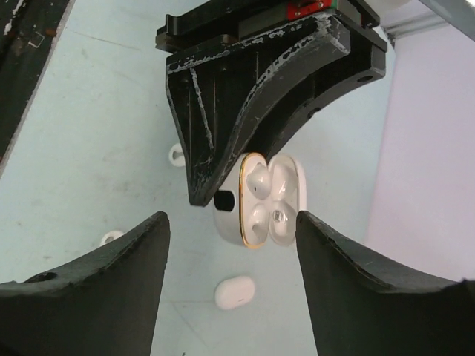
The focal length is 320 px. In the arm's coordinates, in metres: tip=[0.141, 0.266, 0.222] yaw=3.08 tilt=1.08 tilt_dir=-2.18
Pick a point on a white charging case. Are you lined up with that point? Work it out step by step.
White charging case: at (261, 193)
Spot straight below the gripper: (78, 193)
Error right in the image ~ 0.030 m
Error up in the image ~ 0.009 m
Image right, in the arm's axes = (cos(yaw), sin(yaw)) = (cos(3.08), sin(3.08)) = (-0.998, 0.062)
Image up, in the arm's axes = (-sin(yaw), cos(yaw)) = (-0.062, -0.998)
Move = error right * image right + error up * image up = 0.030 * (-0.998, 0.062) + 0.009 * (-0.062, -0.998) = (-0.030, -0.007) m
New position = tip + move = (0.141, 0.266) + (-0.030, -0.007) = (0.111, 0.259) m
Length of the move = sqrt((-0.030)**2 + (-0.007)**2) = 0.031 m
Lined up (within 0.02 m)? 0.031 >= 0.02, so no
